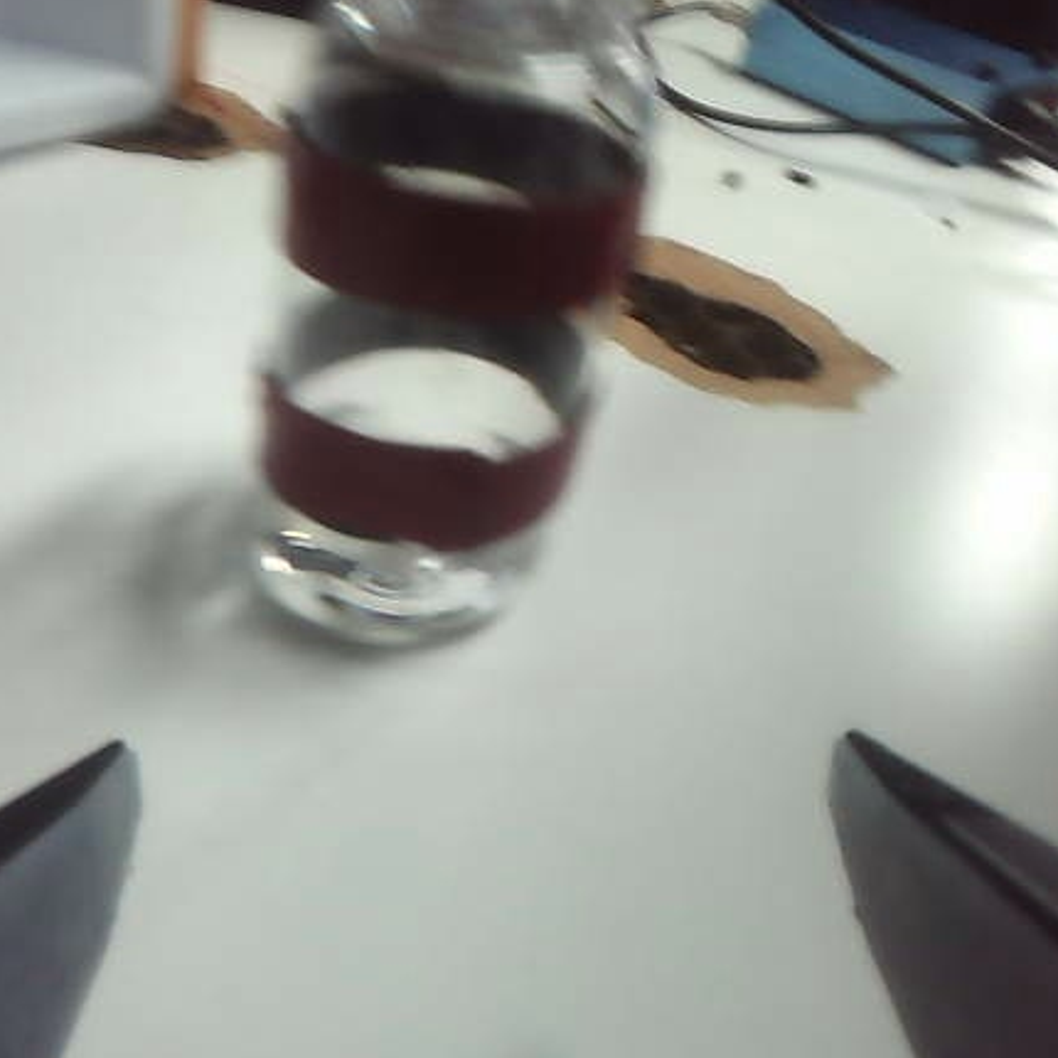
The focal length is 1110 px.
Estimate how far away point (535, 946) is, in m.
0.192
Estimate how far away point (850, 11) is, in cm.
63.2
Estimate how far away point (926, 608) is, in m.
0.278
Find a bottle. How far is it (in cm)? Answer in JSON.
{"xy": [471, 116], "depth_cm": 16.2}
